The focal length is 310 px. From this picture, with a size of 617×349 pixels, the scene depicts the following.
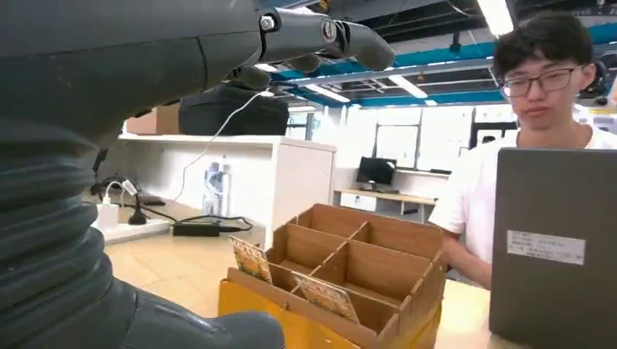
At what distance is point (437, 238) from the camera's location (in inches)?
14.30

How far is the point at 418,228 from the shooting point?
1.235 ft

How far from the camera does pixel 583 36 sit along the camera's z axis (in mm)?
535
